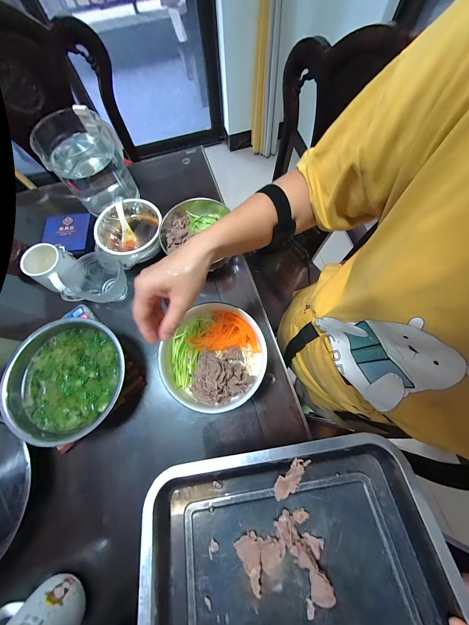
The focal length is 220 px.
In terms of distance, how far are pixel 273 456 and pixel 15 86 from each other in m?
1.08

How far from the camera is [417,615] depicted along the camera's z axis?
0.693 ft

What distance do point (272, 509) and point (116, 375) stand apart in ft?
1.13

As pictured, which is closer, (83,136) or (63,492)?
(63,492)

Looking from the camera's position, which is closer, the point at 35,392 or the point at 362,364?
the point at 362,364

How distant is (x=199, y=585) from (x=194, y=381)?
236 millimetres

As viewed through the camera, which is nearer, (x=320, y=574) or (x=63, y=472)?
(x=320, y=574)

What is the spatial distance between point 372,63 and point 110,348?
789 millimetres

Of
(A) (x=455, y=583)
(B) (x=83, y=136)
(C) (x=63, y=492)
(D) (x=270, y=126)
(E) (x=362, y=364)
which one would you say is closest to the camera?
(A) (x=455, y=583)

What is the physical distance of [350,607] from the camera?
219 mm

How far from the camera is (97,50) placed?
0.71 m

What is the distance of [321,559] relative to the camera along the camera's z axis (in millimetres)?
234

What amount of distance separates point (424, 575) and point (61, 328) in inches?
24.74

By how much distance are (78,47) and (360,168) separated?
987mm

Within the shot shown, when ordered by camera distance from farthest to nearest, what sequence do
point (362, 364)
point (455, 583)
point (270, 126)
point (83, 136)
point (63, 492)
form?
point (270, 126) → point (83, 136) → point (63, 492) → point (362, 364) → point (455, 583)

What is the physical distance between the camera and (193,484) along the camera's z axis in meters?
0.27

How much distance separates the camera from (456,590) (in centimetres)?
20.0

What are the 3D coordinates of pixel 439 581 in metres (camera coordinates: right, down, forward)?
(0.193, 0.254, 0.211)

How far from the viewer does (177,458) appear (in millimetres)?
428

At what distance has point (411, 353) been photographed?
252 millimetres

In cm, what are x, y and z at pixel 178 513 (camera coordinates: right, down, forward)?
(-6.5, 23.5, 26.2)

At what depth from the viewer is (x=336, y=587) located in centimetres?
22.7

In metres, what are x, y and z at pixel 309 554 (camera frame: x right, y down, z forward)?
(0.075, 0.244, 0.226)
